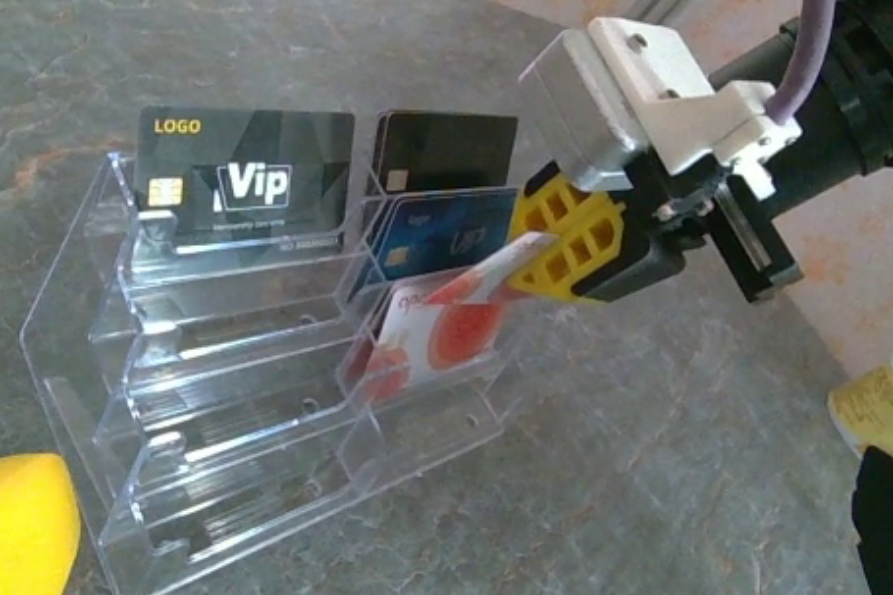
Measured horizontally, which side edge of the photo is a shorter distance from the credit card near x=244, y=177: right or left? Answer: left
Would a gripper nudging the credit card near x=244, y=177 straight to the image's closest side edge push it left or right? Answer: left
